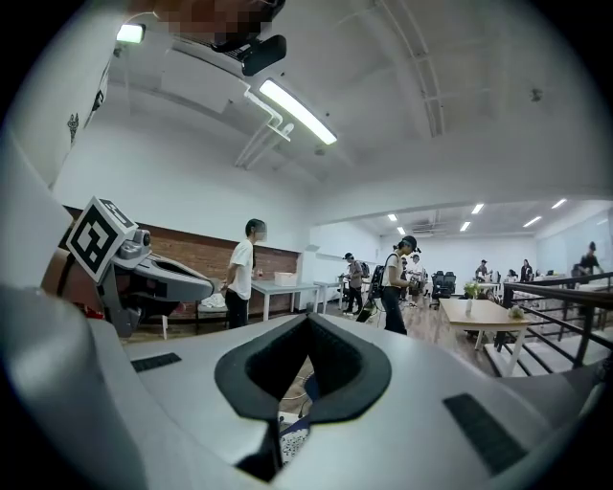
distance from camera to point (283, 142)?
That's 225.4 centimeters.
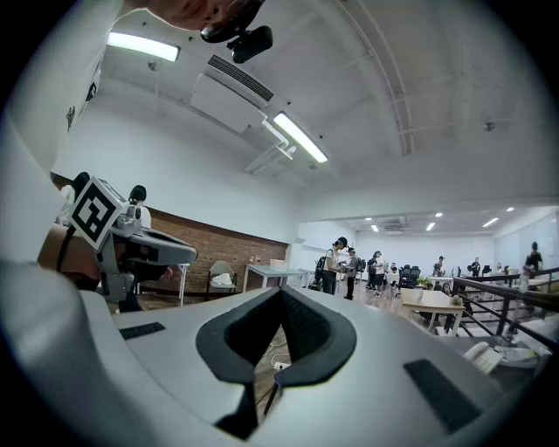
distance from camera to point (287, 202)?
That's 370.7 centimeters.
